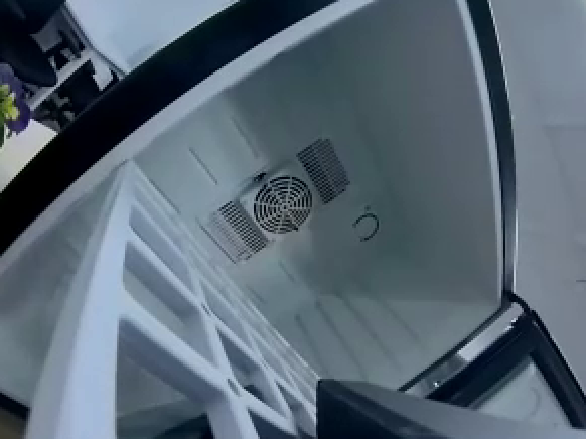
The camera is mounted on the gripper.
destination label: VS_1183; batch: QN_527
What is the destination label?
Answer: The destination label is VS_1183.
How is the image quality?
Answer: Slightly blurry, with a cool tint
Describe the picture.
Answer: A tilted view into an empty white fridge-like compartment shows a round vent with slotted grilles on its back wall, a white rack on the left and a dark object at the bottom.
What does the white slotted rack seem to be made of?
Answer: White plastic or coated material
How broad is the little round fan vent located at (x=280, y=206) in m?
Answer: 0.08 m
